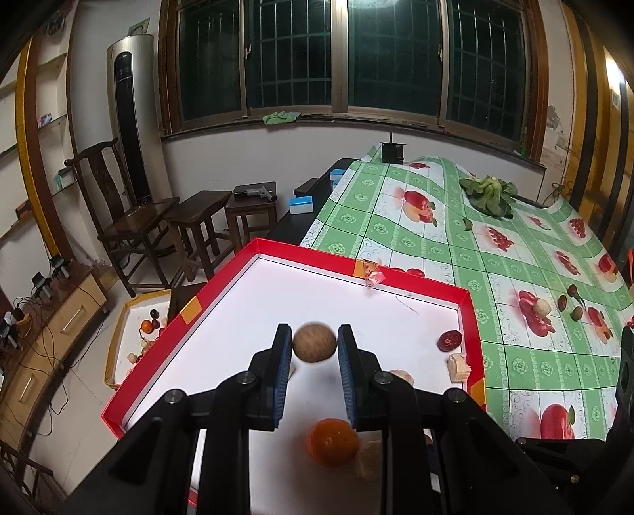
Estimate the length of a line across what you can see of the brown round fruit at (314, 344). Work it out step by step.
Actual size ≈ 1.9 cm
Opposite edges: (309, 323), (319, 361)
Size in the image = √((319 - 309)² + (361 - 323)²) = 39 px
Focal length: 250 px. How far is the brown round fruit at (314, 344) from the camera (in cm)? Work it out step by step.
Distance from the camera = focal length × actual size / size in the image = 250 × 1.9 / 39 = 12.2 cm
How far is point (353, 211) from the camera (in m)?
0.379
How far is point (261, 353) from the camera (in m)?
0.095
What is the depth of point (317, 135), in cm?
127.4
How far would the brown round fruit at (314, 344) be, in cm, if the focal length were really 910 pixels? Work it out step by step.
Distance from the camera = focal length × actual size / size in the image = 910 × 1.9 / 39 = 44.3 cm
